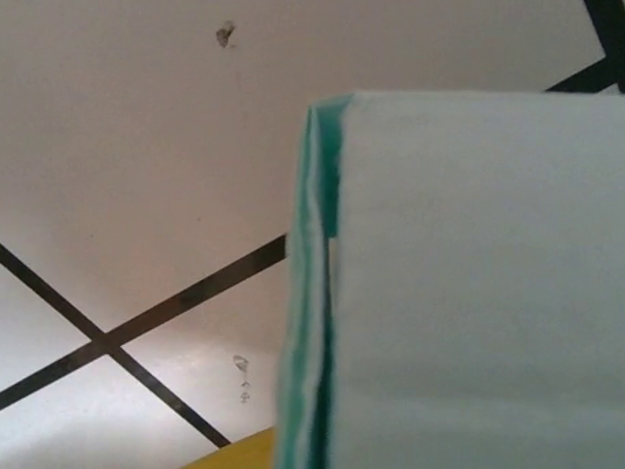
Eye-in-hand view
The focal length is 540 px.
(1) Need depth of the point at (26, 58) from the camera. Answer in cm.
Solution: About 7.7 cm.
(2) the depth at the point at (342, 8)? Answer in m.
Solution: About 0.069 m.
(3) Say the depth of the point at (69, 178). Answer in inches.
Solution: About 3.4 in.
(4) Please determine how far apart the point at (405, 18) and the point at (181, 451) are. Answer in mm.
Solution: About 104 mm.
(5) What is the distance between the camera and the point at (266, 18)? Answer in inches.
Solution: About 2.8 in.
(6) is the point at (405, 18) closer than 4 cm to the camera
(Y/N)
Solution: N.
